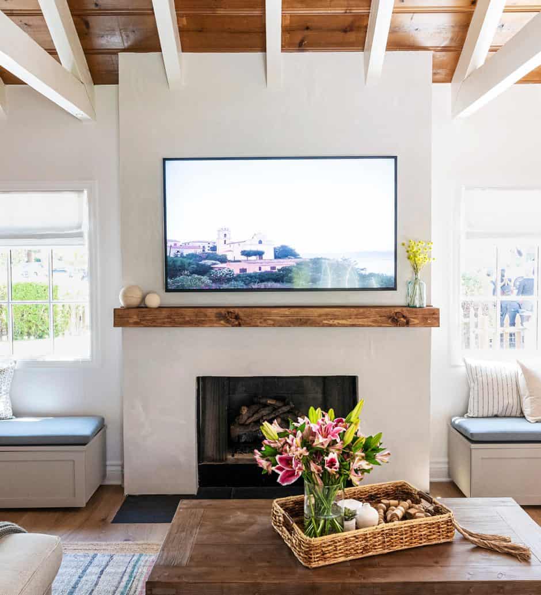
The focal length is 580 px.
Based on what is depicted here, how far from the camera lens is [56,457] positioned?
11.1ft

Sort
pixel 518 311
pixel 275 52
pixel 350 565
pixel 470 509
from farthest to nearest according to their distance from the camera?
pixel 518 311 → pixel 275 52 → pixel 470 509 → pixel 350 565

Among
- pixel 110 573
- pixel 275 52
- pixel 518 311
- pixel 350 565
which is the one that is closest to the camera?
pixel 350 565

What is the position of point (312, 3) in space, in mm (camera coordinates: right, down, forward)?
(234, -1628, 3203)

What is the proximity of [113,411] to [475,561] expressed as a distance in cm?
260

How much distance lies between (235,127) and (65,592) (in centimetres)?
261

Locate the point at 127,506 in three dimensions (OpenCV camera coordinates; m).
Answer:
(-0.85, 1.24, 3.43)

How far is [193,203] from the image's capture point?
352cm

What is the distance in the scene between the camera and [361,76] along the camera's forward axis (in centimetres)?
348

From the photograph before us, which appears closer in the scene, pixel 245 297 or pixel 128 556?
pixel 128 556

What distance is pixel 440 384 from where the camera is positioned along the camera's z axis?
387cm

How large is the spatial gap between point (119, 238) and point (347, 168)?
1496 millimetres

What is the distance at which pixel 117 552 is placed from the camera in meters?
2.88

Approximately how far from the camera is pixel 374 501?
7.34ft

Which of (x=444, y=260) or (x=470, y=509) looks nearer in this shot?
(x=470, y=509)

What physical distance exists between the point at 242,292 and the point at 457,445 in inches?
65.6

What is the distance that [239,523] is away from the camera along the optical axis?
216 centimetres

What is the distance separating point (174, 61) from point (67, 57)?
61 centimetres

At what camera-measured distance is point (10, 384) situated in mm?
3729

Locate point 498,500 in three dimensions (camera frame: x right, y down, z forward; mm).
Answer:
(932, 831, 2361)

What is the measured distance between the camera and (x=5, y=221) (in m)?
3.78

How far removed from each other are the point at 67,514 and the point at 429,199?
2.84 metres

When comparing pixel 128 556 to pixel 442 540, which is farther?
pixel 128 556
